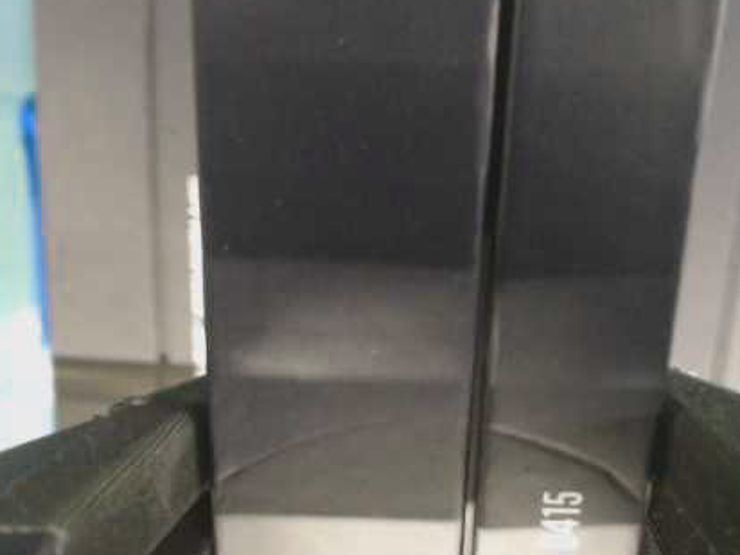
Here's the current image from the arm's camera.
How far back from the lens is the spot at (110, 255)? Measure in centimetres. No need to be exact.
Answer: The z-distance from the camera to the spot at (110, 255) is 32 cm.
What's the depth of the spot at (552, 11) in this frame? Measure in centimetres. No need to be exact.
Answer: Along the camera's viewing axis, the spot at (552, 11) is 11 cm out.
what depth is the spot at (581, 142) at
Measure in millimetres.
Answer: Relative to the camera, the spot at (581, 142) sits at a depth of 118 mm.
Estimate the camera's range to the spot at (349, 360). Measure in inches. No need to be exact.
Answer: The spot at (349, 360) lies at roughly 5 in from the camera.
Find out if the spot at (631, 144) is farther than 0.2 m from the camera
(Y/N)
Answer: N
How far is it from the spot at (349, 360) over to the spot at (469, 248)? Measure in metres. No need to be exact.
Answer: Going straight from the spot at (349, 360) to the spot at (469, 248) covers 0.02 m.
